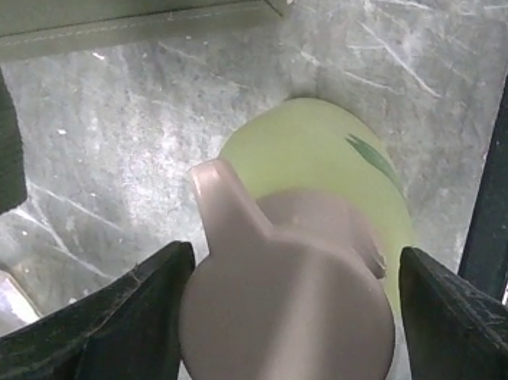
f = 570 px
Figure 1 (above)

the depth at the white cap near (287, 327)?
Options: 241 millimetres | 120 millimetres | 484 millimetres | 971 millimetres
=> 120 millimetres
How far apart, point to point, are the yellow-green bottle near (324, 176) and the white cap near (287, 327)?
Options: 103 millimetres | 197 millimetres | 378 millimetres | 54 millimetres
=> 54 millimetres
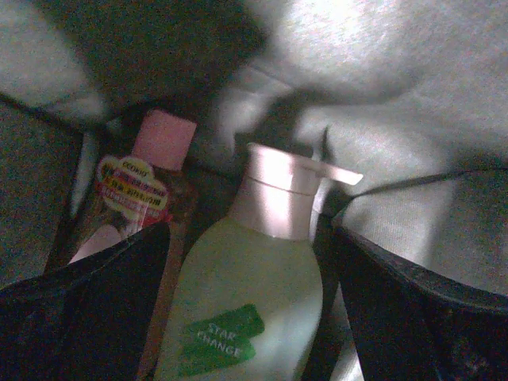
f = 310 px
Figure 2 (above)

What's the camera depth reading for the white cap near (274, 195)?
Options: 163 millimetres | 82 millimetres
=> 163 millimetres
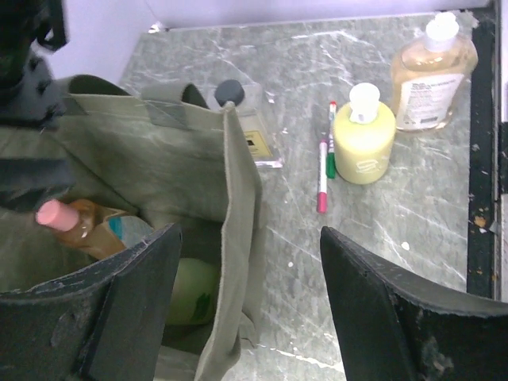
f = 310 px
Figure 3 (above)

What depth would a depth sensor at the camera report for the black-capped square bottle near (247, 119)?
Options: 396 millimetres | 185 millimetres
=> 396 millimetres
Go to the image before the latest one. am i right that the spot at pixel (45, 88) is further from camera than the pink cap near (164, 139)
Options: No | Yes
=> No
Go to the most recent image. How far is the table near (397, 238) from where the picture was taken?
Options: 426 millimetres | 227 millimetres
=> 426 millimetres
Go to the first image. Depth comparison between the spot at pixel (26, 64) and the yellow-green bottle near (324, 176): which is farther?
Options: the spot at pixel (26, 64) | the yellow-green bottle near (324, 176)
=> the spot at pixel (26, 64)
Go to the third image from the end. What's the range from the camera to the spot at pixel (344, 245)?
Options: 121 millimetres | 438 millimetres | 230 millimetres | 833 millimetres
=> 121 millimetres
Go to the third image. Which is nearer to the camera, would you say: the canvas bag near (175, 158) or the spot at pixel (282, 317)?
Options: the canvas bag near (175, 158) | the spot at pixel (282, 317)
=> the canvas bag near (175, 158)
